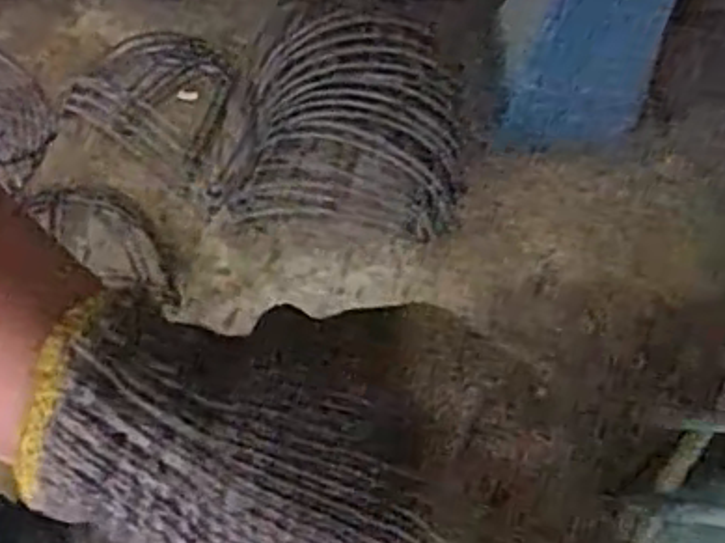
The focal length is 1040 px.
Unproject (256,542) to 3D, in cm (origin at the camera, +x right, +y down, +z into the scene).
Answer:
(-2.4, 6.0, 23.0)

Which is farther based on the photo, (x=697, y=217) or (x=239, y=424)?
(x=697, y=217)

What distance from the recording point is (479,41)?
1.238m

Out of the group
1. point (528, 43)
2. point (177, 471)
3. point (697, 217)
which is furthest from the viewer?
point (697, 217)

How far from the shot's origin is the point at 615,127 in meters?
1.320

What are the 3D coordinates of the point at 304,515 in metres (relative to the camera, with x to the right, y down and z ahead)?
(-0.013, 0.054, 0.230)

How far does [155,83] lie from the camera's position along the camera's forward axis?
4.288 ft

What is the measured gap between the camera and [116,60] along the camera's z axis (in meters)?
1.306

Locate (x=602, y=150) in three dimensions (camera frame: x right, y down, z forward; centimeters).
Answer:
(29.9, -15.3, 135.2)

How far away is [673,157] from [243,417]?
1180mm

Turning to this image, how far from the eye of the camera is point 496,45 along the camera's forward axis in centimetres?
123.3

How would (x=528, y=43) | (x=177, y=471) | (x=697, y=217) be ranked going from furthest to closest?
(x=697, y=217) > (x=528, y=43) > (x=177, y=471)

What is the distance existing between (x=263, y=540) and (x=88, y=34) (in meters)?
1.219

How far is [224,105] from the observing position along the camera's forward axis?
1.306 metres

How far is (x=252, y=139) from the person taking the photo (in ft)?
4.231

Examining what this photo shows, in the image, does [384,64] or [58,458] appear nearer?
[58,458]

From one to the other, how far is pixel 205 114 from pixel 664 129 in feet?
1.850

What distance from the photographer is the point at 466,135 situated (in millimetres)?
1235

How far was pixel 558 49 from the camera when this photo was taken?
48.32 inches

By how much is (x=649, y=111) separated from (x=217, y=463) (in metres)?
1.185

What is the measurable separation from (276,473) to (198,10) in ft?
4.003

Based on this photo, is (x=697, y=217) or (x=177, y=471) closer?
(x=177, y=471)

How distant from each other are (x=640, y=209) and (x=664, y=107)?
0.424ft
